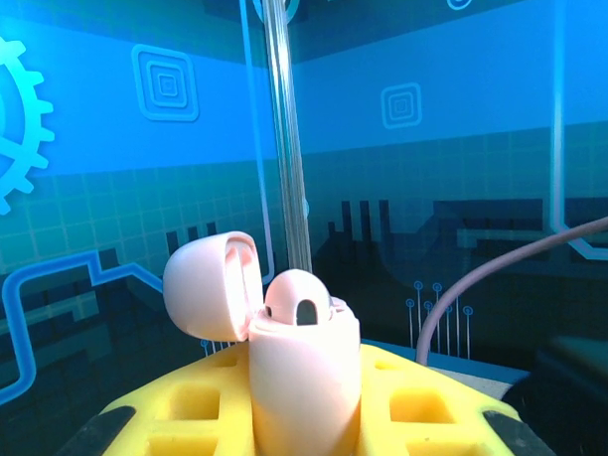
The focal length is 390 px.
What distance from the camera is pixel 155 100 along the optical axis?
2.014 ft

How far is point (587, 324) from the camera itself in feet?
1.982

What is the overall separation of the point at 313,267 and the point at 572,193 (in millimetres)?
518

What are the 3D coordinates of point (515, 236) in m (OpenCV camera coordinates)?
(0.352, 0.015, 0.642)

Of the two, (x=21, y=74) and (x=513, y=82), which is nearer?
(x=21, y=74)

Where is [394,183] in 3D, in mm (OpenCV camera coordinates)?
(175, -86, 746)

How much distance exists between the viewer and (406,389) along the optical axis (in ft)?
0.234

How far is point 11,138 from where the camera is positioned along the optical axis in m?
0.458

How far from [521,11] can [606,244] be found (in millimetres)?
373

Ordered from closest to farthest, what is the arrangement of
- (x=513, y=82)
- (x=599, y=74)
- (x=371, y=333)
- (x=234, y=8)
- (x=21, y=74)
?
(x=21, y=74)
(x=599, y=74)
(x=513, y=82)
(x=234, y=8)
(x=371, y=333)

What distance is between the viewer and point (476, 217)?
67.2cm

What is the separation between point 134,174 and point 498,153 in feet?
1.908

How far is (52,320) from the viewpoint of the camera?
494 millimetres

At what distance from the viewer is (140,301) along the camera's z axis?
0.595 m

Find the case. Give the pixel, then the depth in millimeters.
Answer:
(304, 386), 61 millimeters

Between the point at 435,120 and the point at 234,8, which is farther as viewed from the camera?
the point at 234,8

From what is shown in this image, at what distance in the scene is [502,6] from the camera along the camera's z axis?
590mm
